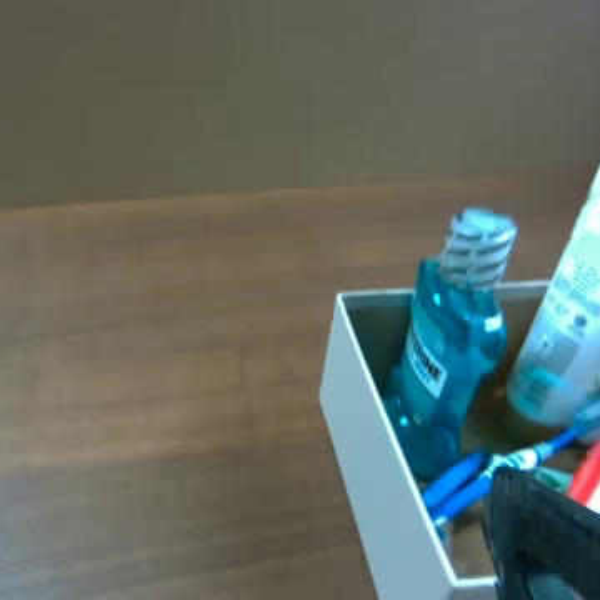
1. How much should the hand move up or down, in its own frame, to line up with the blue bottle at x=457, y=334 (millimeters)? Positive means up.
-70
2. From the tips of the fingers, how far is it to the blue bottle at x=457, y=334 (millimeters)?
230
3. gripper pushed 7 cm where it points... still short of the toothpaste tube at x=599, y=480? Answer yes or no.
yes
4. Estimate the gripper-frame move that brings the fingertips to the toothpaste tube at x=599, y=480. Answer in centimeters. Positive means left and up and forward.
[-21.1, -15.3, 15.8]
